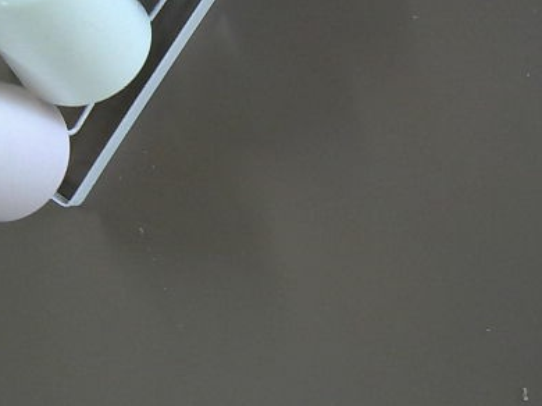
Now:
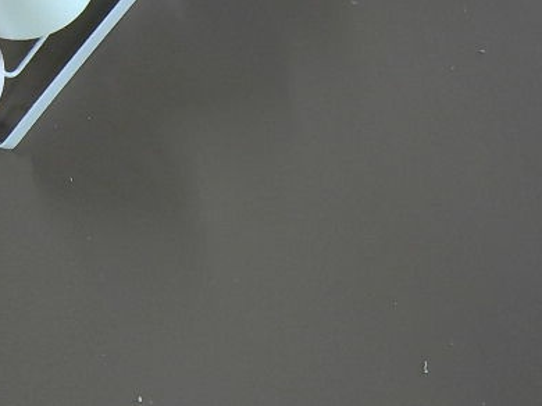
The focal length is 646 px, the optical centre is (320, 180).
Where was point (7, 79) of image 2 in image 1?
[70, 140]
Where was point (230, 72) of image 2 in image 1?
[291, 105]
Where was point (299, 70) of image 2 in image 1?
[363, 94]
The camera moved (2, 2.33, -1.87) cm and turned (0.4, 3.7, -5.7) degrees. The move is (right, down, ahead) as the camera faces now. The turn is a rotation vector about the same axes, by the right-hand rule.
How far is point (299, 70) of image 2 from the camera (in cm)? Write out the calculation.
Same point in image 1: (363, 94)
Lens distortion: small
Corrected for the turn = (363, 94) rotated by (-0.4, -3.7, 5.7) degrees = (329, 101)
Parallax in y = 101 - 70 = 31 px
Pixels from centre = 101 - 180 = -79 px
Depth = (focal length * move down - pixels from centre * move ahead) / parallax = (646 * 2.33 - (-79) * (-1.87)) / 31 = (1505.18 - 147.73) / 31 = 1357.45 / 31 = 43.8 cm
